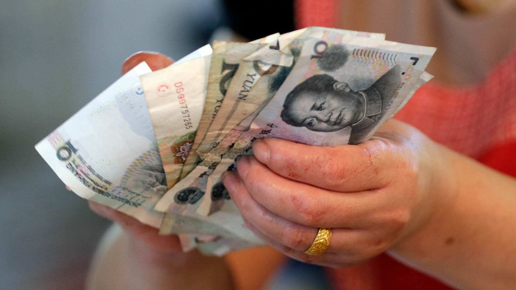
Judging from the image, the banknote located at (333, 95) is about 14.0 cm long.
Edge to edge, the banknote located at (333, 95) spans 6.2 cm.
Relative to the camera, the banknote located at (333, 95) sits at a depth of 30.3 cm.
